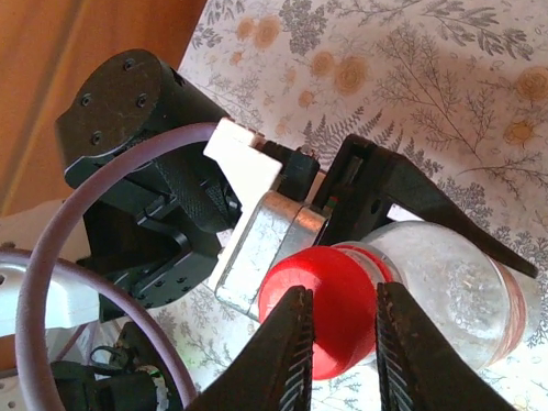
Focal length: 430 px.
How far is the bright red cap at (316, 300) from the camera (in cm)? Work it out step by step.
True size ≈ 3.0 cm
Endpoints: (280, 262), (367, 354)
Size in the image = √((367 − 280)² + (354 − 262)²) = 127 px
Depth = focal length × true size / size in the image = 430 × 3.0 / 127 = 10.2 cm
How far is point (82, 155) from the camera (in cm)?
19.0
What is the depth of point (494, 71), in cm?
33.9
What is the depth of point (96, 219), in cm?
24.0
